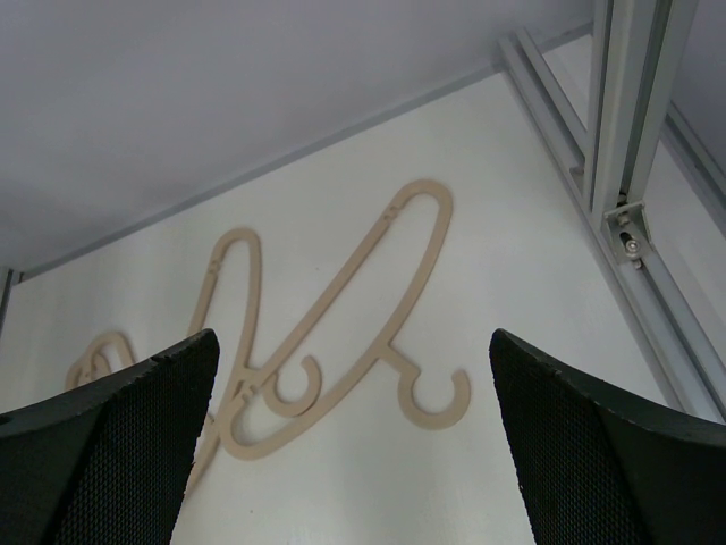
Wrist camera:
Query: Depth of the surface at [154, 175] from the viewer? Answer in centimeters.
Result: 72.4
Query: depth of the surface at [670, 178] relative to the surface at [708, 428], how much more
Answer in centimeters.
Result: 40.2
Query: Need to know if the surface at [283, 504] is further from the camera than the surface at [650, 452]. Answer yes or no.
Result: yes
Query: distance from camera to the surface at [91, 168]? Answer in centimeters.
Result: 69.0
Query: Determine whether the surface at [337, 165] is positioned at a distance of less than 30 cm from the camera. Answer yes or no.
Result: no
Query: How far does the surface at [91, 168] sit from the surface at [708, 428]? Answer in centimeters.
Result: 80.8
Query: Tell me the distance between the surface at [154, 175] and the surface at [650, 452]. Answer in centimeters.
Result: 78.5
